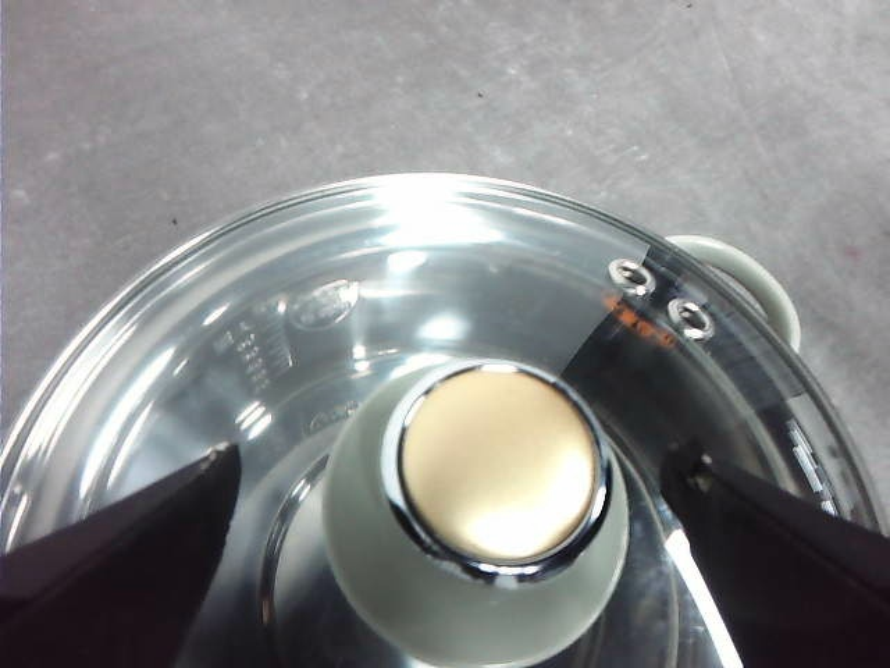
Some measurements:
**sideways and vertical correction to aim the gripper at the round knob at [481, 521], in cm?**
right 0.5 and down 0.5

